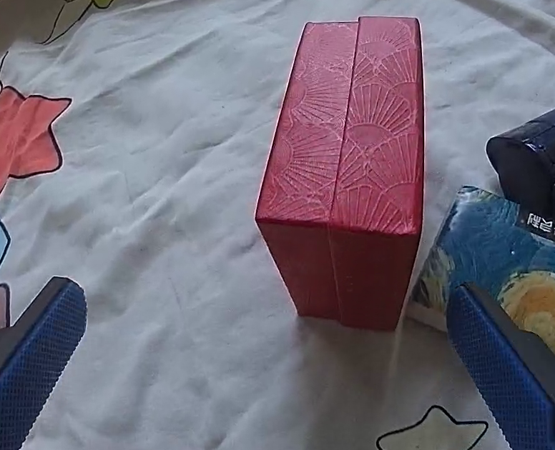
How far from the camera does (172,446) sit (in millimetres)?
126

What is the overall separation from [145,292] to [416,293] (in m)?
0.092

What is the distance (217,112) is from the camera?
18.8 cm

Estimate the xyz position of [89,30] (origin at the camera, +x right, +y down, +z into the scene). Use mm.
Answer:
(-115, -115, 231)

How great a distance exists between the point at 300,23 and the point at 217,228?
0.401ft

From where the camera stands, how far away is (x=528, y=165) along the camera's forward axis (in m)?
0.132

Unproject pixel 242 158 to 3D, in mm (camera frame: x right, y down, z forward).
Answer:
(-14, -27, 175)

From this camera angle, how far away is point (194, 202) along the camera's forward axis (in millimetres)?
168

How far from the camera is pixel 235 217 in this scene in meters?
0.163

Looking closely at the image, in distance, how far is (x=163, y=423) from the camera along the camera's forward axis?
13.0cm

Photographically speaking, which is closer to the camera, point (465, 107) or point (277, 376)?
point (277, 376)

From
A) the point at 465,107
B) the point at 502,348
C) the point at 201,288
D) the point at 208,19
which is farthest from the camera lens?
the point at 208,19

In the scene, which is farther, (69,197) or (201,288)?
(69,197)

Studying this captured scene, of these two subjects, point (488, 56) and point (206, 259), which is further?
point (488, 56)

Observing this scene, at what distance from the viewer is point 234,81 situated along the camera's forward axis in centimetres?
19.6

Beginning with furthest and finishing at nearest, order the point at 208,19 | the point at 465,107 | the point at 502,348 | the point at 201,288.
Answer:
the point at 208,19 > the point at 465,107 > the point at 201,288 > the point at 502,348

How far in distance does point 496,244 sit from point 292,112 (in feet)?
0.246

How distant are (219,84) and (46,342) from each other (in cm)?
14.4

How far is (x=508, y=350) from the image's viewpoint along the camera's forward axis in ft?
0.266

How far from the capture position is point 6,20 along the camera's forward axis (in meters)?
0.250

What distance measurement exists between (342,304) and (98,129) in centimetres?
14.1

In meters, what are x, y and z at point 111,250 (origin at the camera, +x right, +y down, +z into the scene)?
(-0.064, 0.011, 0.162)

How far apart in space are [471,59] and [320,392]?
6.47 inches
